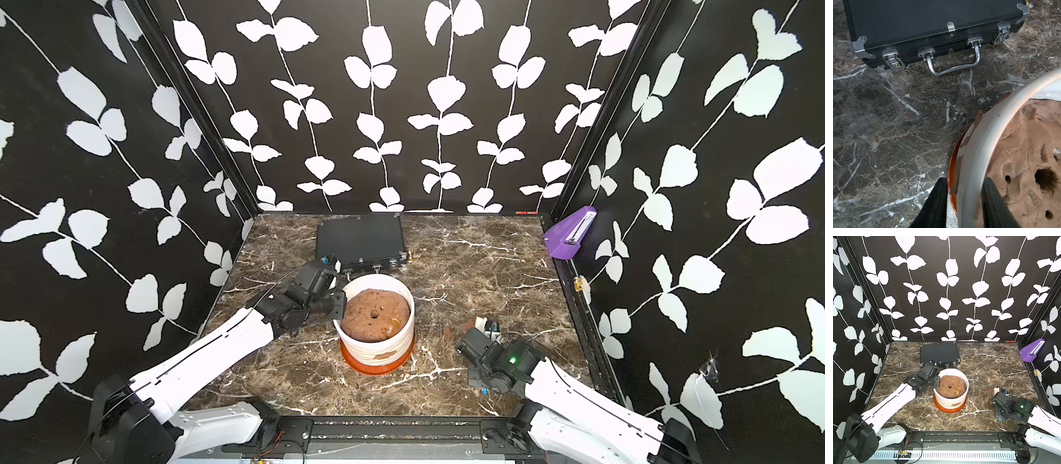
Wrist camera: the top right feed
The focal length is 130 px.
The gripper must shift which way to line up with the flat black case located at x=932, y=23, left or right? left
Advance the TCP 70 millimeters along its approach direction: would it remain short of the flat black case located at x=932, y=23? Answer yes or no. yes
